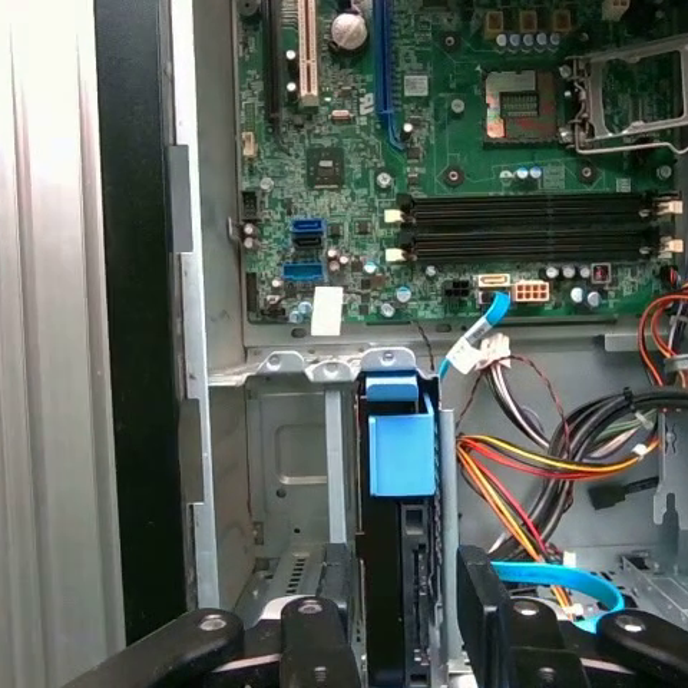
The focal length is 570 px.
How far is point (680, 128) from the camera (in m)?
0.295
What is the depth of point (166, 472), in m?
0.165
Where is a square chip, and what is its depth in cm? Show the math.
Pixel: (323, 161)
Endpoints: (325, 148), (325, 188)
Size in the image = 188 − 148 = 40 px
Physical size ≈ 2.2 cm
Distance = focal length × physical size ÷ size in the image = 570 × 2.2 ÷ 40 = 31.4 cm
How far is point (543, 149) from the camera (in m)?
0.314
